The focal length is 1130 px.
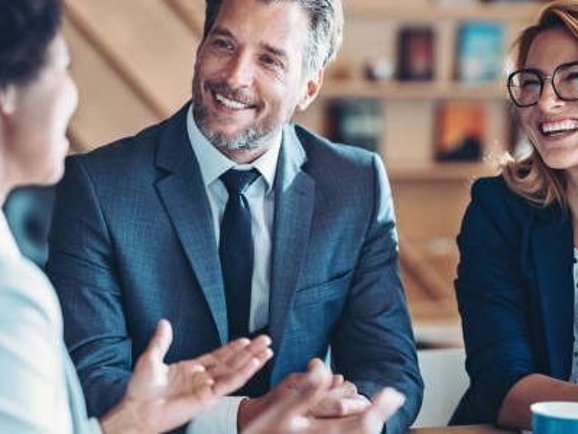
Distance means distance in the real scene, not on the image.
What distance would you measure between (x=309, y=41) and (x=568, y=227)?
61 cm

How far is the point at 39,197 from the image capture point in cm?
430

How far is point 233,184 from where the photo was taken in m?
2.09

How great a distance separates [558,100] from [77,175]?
0.90 metres

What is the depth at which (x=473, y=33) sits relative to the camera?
519 centimetres

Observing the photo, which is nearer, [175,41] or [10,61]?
[10,61]

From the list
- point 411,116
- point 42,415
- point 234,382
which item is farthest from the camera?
point 411,116

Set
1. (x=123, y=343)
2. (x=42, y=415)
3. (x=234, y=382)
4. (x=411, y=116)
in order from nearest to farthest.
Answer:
(x=42, y=415)
(x=234, y=382)
(x=123, y=343)
(x=411, y=116)

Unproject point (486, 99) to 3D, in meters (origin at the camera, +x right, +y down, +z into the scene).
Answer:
(0.91, -0.55, 5.29)

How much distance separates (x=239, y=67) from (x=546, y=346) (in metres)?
0.77

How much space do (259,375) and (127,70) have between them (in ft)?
7.54

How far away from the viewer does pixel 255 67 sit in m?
2.11

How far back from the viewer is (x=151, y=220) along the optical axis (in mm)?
2017

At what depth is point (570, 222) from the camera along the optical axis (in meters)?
2.21

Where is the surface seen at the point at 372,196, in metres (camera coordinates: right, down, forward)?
(0.16, -0.04, 2.19)

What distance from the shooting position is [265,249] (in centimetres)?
211

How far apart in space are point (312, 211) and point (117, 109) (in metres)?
2.24

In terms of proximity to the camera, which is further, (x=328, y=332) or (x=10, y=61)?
(x=328, y=332)

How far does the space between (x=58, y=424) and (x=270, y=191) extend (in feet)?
3.59

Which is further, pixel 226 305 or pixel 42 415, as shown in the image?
pixel 226 305

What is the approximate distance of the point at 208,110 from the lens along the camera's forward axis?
6.83 feet

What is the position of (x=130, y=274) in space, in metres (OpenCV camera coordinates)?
(-0.28, 0.10, 1.98)

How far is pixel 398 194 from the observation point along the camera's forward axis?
5264 millimetres
